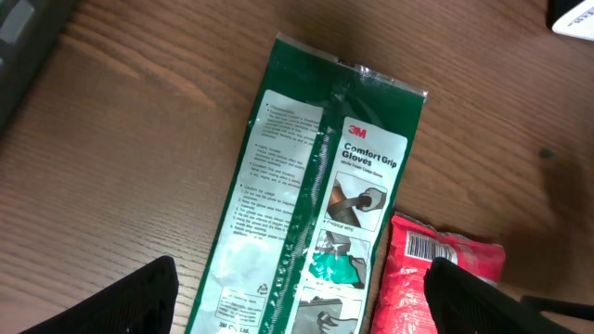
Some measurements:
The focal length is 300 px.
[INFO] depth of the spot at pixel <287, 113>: 25 centimeters.
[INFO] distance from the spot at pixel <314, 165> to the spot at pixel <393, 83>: 11 centimeters.
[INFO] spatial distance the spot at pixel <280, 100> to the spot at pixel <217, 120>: 5 centimeters.
